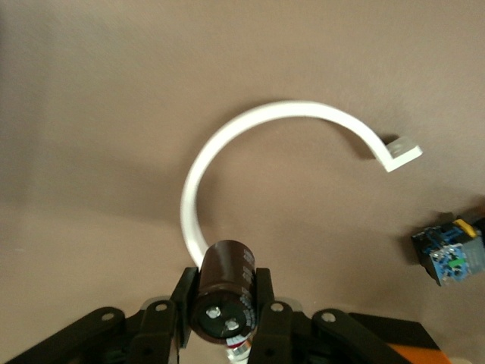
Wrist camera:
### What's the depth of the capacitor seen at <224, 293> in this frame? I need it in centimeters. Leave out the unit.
12.2

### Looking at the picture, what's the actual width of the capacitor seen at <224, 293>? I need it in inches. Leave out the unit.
1.0

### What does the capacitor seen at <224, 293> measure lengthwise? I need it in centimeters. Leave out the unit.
5.0

